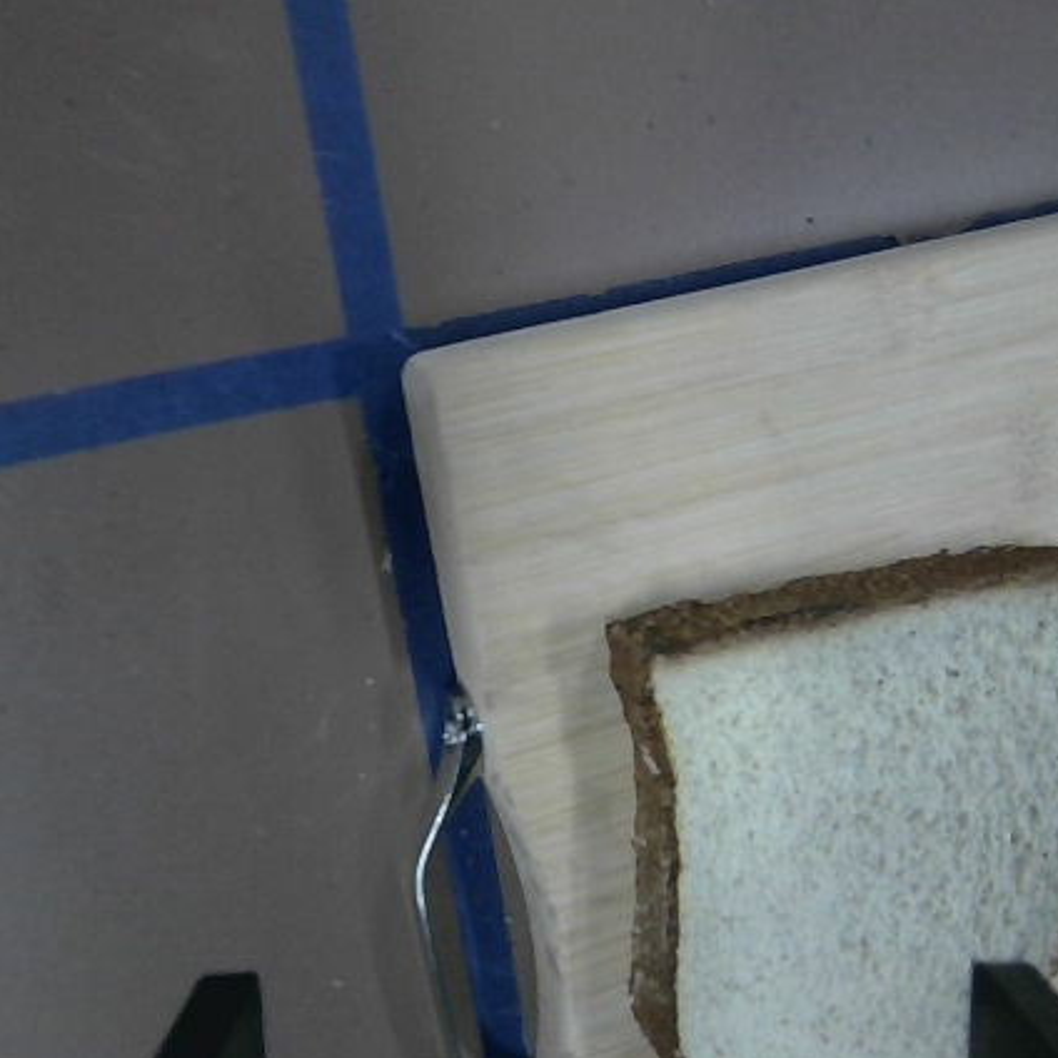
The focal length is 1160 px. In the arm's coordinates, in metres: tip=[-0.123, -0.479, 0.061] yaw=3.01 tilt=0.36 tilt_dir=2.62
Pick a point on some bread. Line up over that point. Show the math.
Bread: pixel (869, 747)
Where the gripper would land: (472, 804)
Offset right in the image ≈ 0.075 m
Offset up in the image ≈ 0.007 m
Image right, in the arm's axes = (cos(yaw), sin(yaw)) = (cos(3.01), sin(3.01)) = (-0.991, 0.131)
Image up, in the arm's axes = (-sin(yaw), cos(yaw)) = (-0.131, -0.991)
Move = offset right · image right + offset up · image up = 0.075 · (-0.991, 0.131) + 0.007 · (-0.131, -0.991) = (-0.075, 0.003) m
New position = tip + move = (-0.123, -0.479) + (-0.075, 0.003) = (-0.198, -0.476) m
Distance to move = √((-0.075)² + 0.003²) = 0.075 m
Lined up to begin with (within 0.02 m)? 0.075 ≥ 0.02, so no
